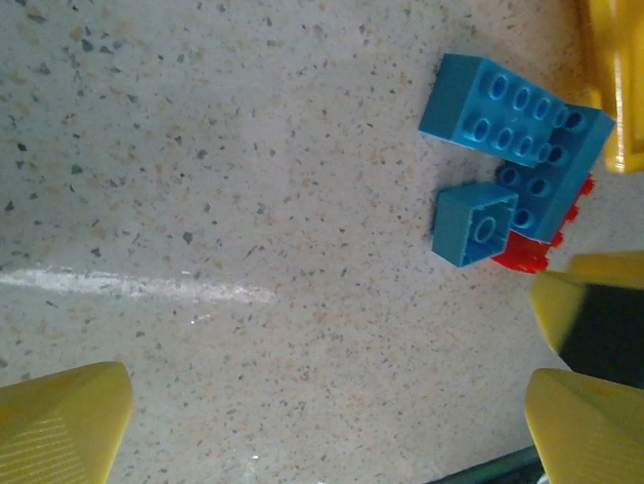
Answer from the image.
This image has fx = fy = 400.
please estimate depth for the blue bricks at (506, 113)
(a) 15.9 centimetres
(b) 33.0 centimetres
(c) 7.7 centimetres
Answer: (a)
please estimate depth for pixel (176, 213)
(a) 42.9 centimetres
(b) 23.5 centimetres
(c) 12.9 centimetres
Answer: (c)
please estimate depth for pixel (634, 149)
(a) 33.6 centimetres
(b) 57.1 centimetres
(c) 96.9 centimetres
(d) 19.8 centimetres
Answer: (d)
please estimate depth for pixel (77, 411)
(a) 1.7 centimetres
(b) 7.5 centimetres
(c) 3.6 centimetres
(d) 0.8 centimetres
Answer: (b)
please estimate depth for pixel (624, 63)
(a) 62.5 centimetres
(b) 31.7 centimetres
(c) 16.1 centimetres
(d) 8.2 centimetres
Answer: (c)
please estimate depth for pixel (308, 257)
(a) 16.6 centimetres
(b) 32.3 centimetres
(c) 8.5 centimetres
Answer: (a)
